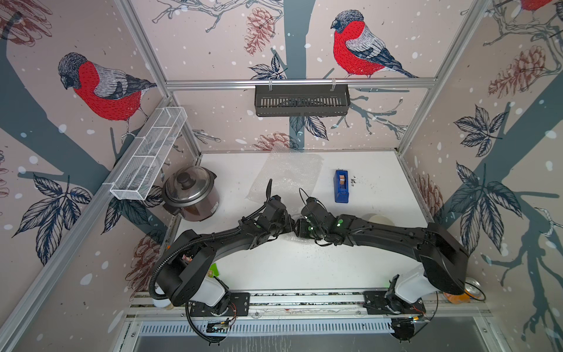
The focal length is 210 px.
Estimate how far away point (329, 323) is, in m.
0.72
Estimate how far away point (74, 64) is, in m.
0.58
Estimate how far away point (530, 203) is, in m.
0.58
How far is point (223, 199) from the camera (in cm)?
104.3
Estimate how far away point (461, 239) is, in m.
0.84
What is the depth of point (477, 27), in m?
0.77
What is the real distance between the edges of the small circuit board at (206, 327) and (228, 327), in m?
0.08
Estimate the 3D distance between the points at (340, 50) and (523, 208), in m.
0.80
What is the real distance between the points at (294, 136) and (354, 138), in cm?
34.8
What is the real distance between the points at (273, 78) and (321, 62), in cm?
22.2
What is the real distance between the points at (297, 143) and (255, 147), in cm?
25.2
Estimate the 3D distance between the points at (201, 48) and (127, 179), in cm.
57.9
